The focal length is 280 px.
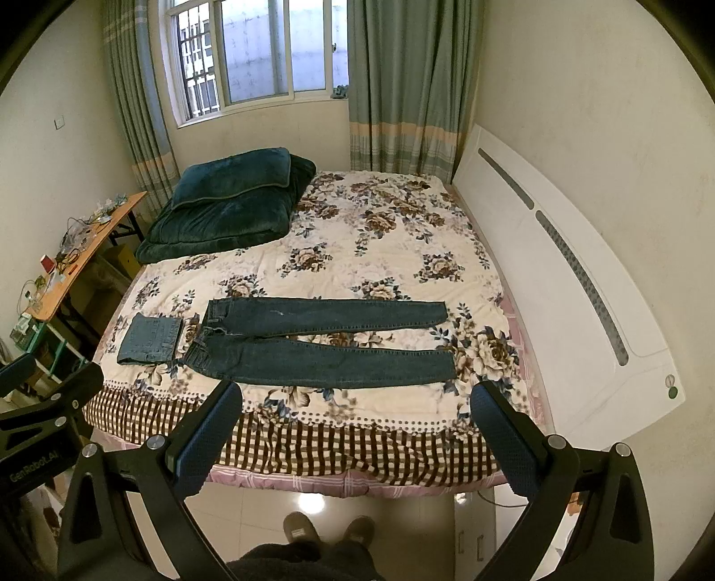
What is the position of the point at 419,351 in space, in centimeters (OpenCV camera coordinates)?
(19.4, 15.3, 83.5)

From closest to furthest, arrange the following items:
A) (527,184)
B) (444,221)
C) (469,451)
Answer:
(469,451) < (527,184) < (444,221)

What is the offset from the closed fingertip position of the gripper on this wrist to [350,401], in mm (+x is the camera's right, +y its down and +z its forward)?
(-19, 240, 603)

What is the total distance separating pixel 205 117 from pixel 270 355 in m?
1.934

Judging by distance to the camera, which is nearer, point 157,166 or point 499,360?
point 499,360

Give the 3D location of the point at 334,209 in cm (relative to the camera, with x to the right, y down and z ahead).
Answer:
(-11.9, -47.5, 136.2)

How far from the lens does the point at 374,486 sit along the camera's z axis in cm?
57.8

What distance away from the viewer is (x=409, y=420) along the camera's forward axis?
0.696m

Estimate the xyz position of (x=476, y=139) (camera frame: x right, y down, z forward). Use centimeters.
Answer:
(75.1, -102.0, 139.2)

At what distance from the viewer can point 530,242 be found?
93.7 cm

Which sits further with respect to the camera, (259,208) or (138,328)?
(259,208)

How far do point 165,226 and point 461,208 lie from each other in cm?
165.1

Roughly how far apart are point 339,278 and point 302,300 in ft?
0.562

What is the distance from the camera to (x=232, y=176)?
1.207 meters

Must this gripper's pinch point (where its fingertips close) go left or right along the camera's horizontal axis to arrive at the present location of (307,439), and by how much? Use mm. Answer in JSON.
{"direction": "left", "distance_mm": 130}

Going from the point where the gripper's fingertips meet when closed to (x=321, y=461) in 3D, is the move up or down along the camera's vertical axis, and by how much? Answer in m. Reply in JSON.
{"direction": "down", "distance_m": 0.363}

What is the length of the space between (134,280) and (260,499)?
4.088 feet

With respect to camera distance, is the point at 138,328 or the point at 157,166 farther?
the point at 157,166

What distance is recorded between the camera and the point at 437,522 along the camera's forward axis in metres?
0.824

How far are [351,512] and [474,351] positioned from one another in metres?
0.801

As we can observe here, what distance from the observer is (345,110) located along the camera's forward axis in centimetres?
153.0

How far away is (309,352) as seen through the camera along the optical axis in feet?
2.709

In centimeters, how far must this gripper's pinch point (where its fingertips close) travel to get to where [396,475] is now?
61.7

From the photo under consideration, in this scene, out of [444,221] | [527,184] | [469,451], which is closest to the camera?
[469,451]

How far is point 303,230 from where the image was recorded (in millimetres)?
1258

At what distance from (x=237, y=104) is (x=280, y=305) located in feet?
5.558

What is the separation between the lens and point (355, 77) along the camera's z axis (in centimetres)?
127.6
